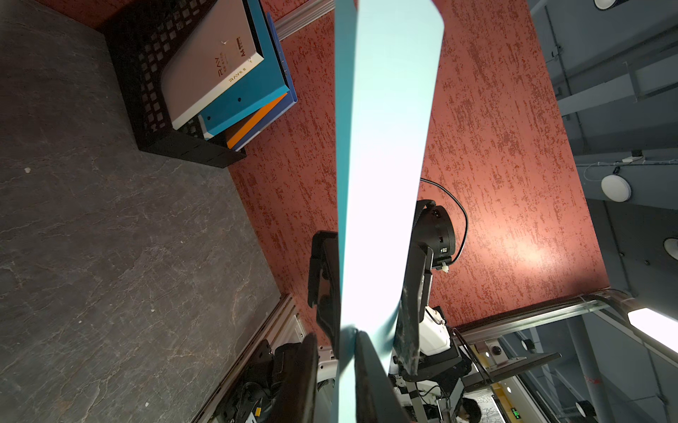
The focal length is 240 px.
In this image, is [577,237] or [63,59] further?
[577,237]

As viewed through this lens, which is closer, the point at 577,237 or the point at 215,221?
the point at 215,221

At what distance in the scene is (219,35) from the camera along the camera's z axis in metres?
0.430

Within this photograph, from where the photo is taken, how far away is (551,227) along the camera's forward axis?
0.688 meters

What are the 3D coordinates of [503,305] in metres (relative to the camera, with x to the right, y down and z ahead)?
(0.518, 0.277, 0.740)

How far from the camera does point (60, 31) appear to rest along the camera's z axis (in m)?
0.418

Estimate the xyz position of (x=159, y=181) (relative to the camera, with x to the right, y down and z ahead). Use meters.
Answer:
(-0.376, -0.058, 0.506)

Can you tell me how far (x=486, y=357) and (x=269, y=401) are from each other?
2.102ft

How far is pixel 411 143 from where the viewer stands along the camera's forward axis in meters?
0.077

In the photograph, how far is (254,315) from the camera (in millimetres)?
642

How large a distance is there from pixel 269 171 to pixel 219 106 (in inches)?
10.79

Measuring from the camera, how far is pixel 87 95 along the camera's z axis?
16.77 inches

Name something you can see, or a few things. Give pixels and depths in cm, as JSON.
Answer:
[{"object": "black file rack", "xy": [165, 146], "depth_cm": 50.8}, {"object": "paper", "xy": [381, 146], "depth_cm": 6.8}]

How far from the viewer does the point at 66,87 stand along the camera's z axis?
1.306ft

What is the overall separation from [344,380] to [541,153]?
82.8cm

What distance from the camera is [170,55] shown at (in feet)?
1.530

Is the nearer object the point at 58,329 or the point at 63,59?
the point at 58,329

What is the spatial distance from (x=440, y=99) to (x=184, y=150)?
685 millimetres
